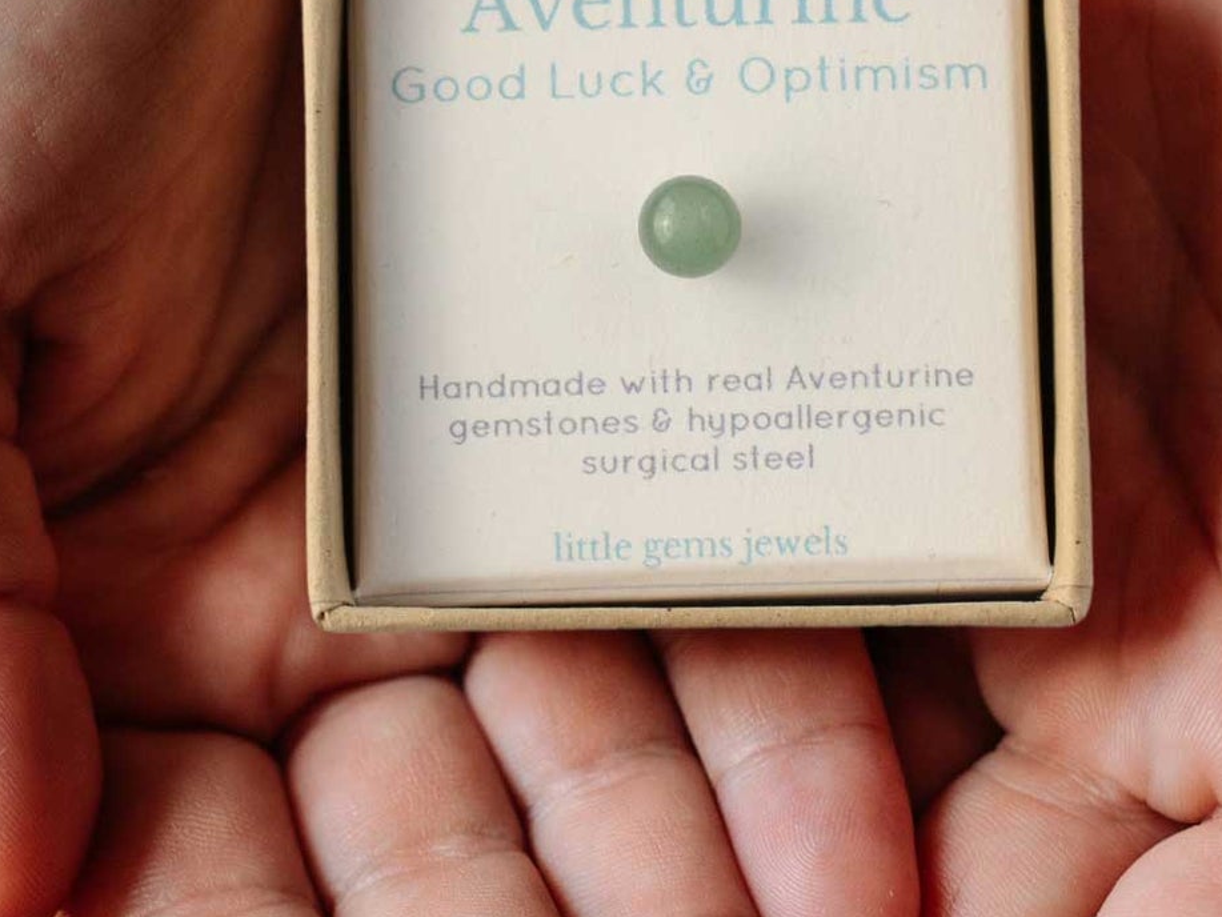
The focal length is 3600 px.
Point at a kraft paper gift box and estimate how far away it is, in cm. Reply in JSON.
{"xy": [737, 365], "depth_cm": 23.9}
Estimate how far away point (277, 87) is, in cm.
24.9
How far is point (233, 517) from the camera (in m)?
0.242
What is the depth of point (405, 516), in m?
0.236
